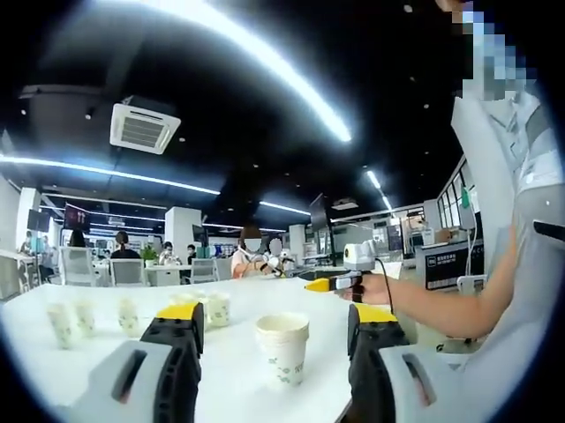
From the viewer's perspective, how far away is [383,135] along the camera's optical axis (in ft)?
8.47

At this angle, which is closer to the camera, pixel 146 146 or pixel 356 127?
pixel 146 146

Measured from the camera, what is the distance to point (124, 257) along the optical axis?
1610 mm

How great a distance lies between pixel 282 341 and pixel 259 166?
3.58 m

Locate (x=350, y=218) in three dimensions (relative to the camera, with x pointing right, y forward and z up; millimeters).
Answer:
(2444, 6187, 86)

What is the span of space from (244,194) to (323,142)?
8.708ft

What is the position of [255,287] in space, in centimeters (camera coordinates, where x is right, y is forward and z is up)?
(-14.8, 103.8, -38.8)

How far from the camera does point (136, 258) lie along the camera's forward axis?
5.826 ft

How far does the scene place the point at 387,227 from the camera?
220.24 inches

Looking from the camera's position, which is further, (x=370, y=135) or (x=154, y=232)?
(x=154, y=232)

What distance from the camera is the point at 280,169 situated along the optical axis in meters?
3.71

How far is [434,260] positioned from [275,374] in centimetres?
290.9

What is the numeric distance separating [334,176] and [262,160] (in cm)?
180.7

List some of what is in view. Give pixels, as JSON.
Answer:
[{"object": "table", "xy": [97, 339]}]

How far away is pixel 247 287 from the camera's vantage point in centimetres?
103.2

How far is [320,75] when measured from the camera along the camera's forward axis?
1.55 metres

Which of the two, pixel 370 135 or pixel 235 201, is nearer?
pixel 370 135

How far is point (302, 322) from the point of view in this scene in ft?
0.74
